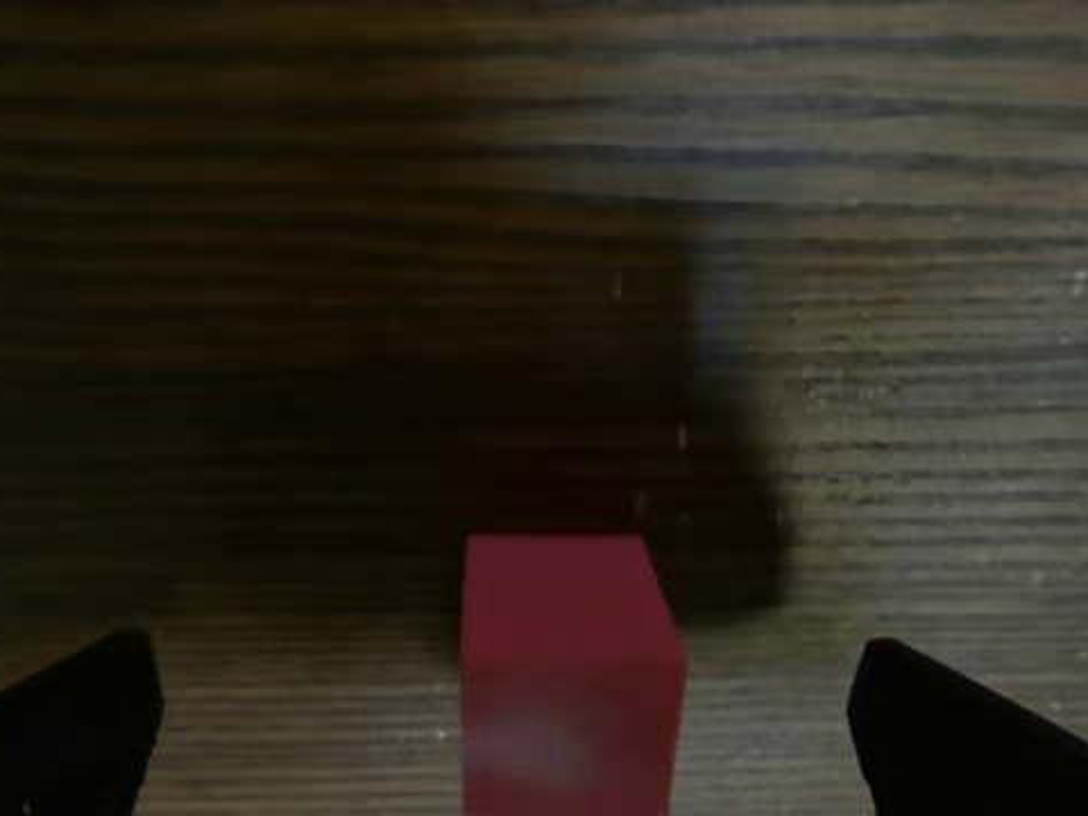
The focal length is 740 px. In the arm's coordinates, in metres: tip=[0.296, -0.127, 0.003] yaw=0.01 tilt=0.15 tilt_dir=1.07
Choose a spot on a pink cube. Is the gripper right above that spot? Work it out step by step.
Pink cube: pixel (567, 665)
Where the gripper would land: (498, 681)
Error right in the picture ≈ 0.007 m
Error up in the picture ≈ 0.013 m
Picture right, in the arm's axes = (cos(yaw), sin(yaw)) = (cos(0.01), sin(0.01)) = (1.000, 0.010)
Picture up, in the arm's axes = (-sin(yaw), cos(yaw)) = (-0.010, 1.000)
Move = error right × picture right + error up × picture up = 0.007 × (1.000, 0.010) + 0.013 × (-0.010, 1.000) = (0.007, 0.013) m
Target = tip + move = (0.296, -0.127) + (0.007, 0.013) = (0.303, -0.114) m
Distance to move = √(0.007² + 0.013²) = 0.015 m
Lined up (within 0.02 m)? 0.015 < 0.02, so yes
